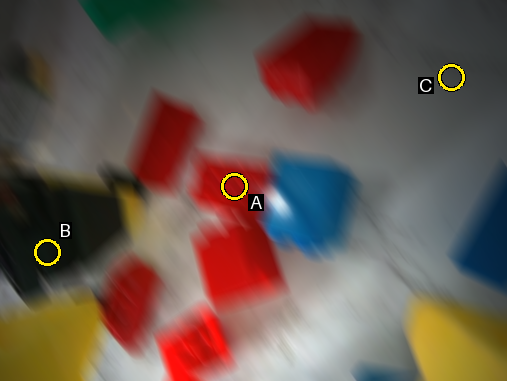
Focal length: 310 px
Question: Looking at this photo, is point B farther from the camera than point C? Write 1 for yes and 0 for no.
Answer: 1

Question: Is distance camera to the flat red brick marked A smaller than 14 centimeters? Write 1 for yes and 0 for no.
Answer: 0

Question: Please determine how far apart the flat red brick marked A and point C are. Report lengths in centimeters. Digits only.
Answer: 12.3

